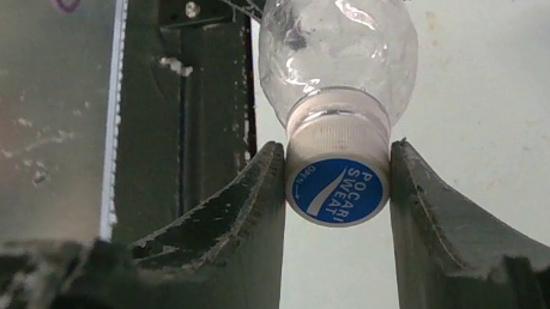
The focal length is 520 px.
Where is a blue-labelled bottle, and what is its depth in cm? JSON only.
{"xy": [338, 36], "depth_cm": 16.4}
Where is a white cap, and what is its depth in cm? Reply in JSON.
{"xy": [338, 122], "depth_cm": 14.0}
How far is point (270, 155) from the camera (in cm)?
12.7
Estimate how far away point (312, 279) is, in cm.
39.3
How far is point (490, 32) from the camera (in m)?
0.452
